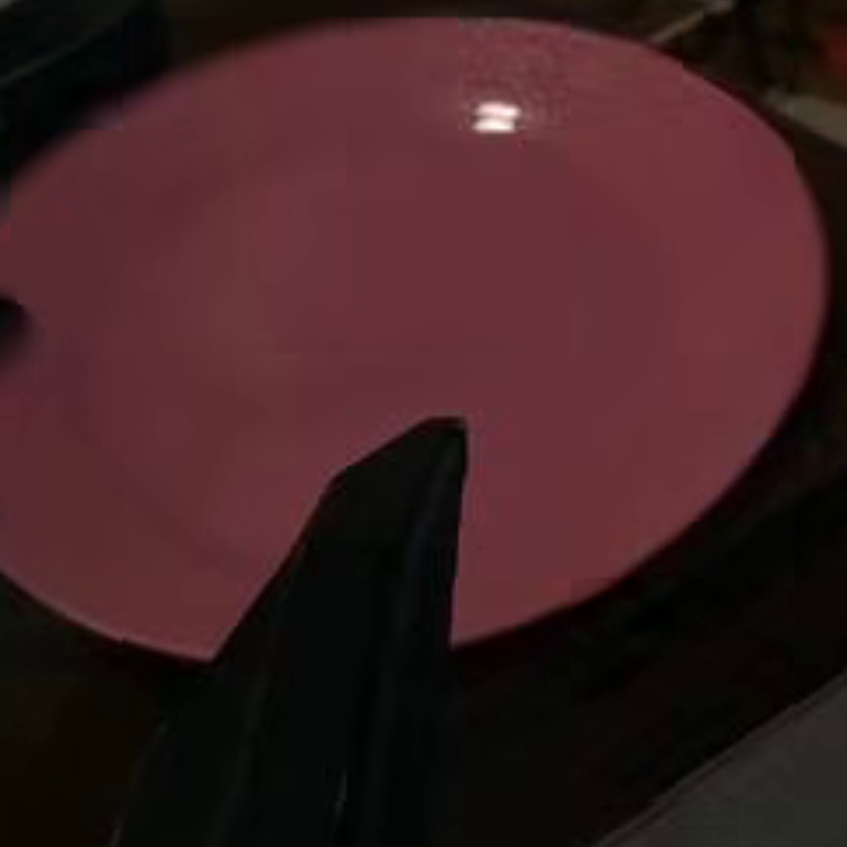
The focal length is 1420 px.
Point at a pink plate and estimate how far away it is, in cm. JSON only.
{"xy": [355, 229], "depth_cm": 39.0}
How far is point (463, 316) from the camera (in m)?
0.357
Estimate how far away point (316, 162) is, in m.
0.410
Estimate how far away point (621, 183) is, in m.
0.377
